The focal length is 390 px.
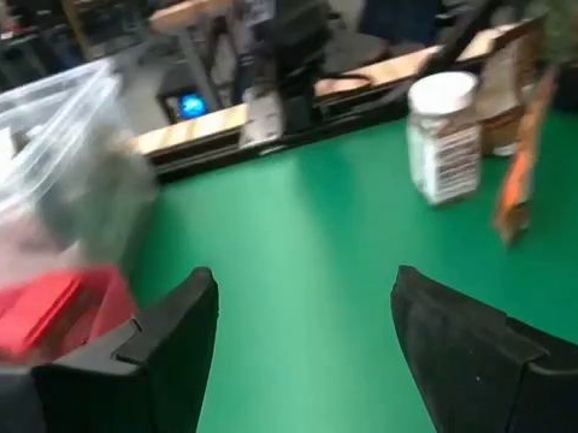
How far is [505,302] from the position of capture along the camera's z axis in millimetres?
285

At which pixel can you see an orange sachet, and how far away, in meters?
(515, 181), 0.287 meters

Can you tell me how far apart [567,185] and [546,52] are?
5.10 inches

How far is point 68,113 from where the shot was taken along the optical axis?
34.7 cm

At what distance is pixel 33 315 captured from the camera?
278 mm

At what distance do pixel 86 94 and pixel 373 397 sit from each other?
1.249 ft

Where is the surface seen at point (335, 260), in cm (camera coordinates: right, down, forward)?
(4.1, 4.0, 35.8)

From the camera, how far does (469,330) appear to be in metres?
0.071

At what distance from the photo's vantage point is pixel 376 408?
0.831ft

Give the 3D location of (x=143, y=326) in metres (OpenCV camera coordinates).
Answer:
(-0.026, 0.020, 0.069)

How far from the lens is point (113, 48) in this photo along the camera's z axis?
13.659 feet

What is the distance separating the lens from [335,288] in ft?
1.097

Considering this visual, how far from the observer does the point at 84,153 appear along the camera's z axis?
0.364 metres

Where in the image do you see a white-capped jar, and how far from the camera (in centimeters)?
[444, 135], 31.9 centimeters

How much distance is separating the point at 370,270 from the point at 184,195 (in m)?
0.280

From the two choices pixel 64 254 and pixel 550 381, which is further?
pixel 64 254

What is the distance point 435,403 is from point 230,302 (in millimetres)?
285

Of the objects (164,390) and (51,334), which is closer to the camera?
(164,390)

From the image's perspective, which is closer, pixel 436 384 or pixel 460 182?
pixel 436 384
